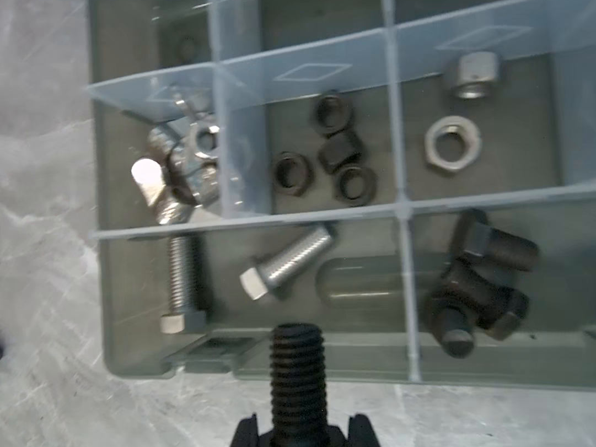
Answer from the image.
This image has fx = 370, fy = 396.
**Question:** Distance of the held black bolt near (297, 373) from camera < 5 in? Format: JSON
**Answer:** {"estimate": true}

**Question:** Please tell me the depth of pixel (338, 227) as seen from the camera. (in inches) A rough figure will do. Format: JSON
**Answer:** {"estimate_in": 8}

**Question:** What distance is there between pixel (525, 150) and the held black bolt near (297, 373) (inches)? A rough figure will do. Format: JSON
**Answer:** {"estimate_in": 6}

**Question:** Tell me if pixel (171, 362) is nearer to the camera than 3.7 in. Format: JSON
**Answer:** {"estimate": false}

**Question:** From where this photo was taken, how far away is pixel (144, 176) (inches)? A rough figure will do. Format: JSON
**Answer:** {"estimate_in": 8}

